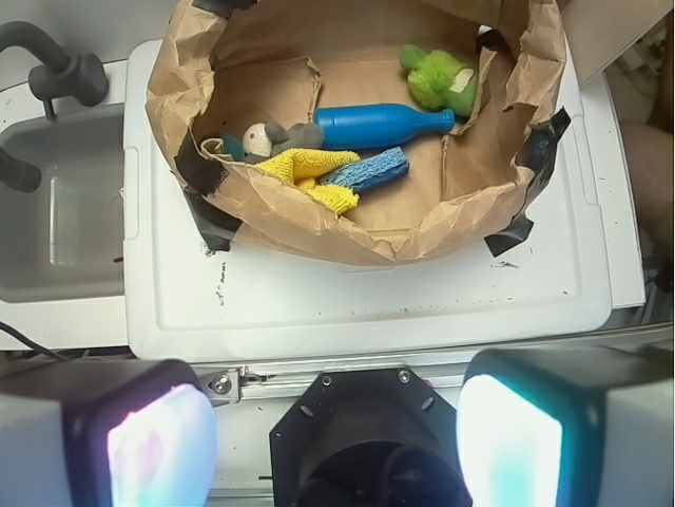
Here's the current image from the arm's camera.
What's the distance to the grey sink from the camera position? around 353 mm
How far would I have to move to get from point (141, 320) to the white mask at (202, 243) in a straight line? I don't see the white mask anywhere in the frame.
